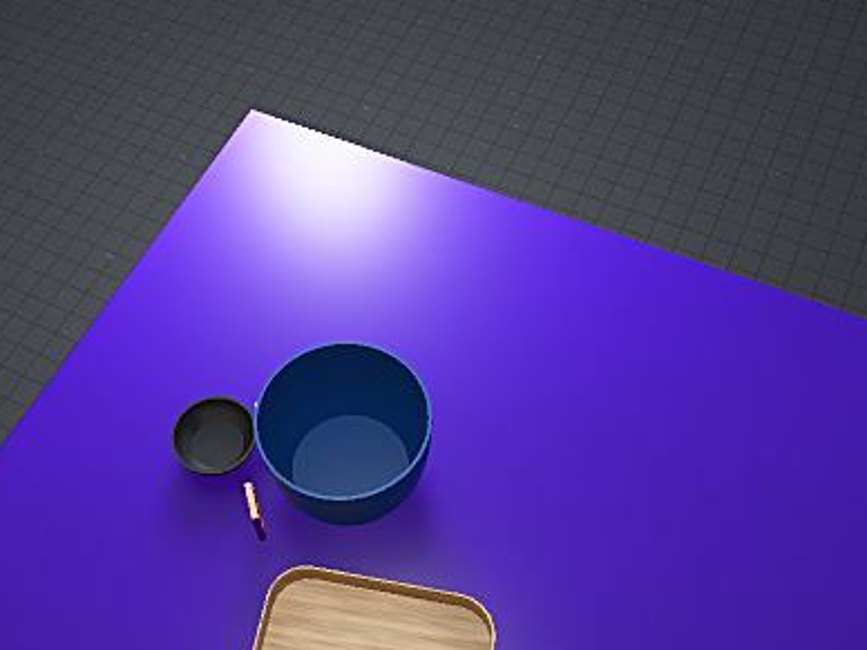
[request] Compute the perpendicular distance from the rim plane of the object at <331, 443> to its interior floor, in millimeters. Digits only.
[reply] 108
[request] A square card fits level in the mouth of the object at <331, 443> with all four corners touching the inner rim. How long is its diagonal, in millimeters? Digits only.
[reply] 159
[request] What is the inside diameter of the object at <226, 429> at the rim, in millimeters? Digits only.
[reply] 82
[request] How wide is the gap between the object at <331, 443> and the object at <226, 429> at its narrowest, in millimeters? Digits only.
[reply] 22
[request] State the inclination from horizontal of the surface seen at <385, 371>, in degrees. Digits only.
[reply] 86
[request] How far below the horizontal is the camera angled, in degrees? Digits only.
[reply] 58
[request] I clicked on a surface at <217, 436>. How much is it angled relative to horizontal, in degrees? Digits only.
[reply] 0
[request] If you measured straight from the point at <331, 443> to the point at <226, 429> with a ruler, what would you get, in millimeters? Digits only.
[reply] 110
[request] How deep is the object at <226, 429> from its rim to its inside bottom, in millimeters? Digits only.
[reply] 22
